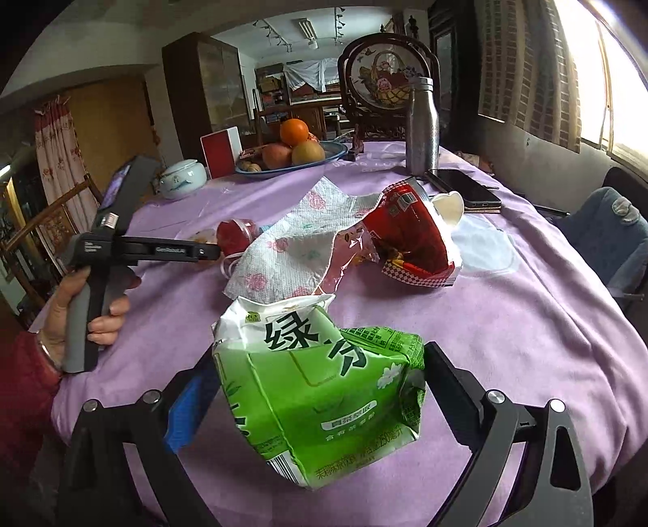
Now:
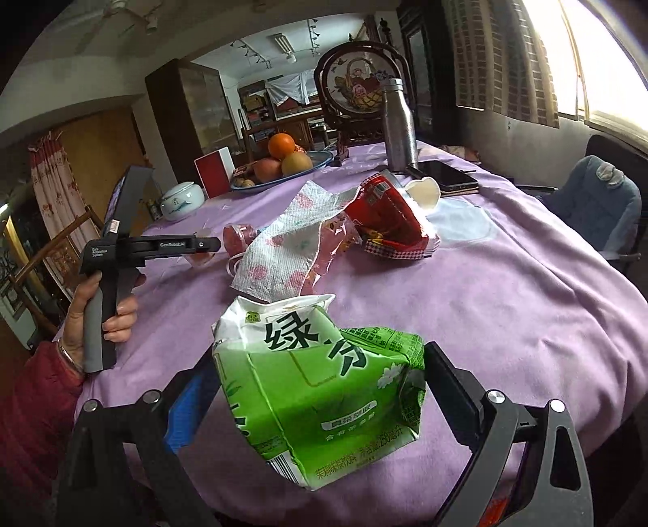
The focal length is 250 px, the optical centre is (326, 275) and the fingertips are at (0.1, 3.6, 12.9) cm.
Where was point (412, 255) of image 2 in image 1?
[433, 283]
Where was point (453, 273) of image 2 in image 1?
[474, 309]
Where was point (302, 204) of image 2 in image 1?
[313, 204]
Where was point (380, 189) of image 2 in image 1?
[405, 200]
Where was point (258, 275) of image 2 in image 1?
[255, 285]
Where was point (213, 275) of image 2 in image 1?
[206, 271]
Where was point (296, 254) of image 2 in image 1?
[303, 266]
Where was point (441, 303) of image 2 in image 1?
[459, 342]
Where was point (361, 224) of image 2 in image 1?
[379, 237]
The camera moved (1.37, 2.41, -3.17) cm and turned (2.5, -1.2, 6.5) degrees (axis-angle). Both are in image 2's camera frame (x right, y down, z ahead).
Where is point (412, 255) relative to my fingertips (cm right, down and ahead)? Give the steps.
Match in image 1: (433, 283)
Lens distortion: too large to triangulate
Depth by eye ~ 23.2 cm
Right of the camera ~ 8.3 cm
Down from the camera ~ -2.0 cm
From the fingertips = (right, down, depth) - fingertips = (8.3, -2.0, 23.2) - (0.1, 3.6, 12.9) = (8.2, -5.6, 10.3) cm
If I closed now, would that point be between the fingertips? no
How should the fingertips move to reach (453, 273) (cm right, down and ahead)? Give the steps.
Match in image 1: (474, 309)
Lens distortion: too large to triangulate
Depth by eye ~ 21.5 cm
Right of the camera ~ 12.0 cm
Down from the camera ~ -0.2 cm
From the fingertips = (right, down, depth) - fingertips = (12.0, -0.2, 21.5) - (0.1, 3.6, 12.9) = (11.9, -3.8, 8.6) cm
If I closed now, would that point be between the fingertips? no
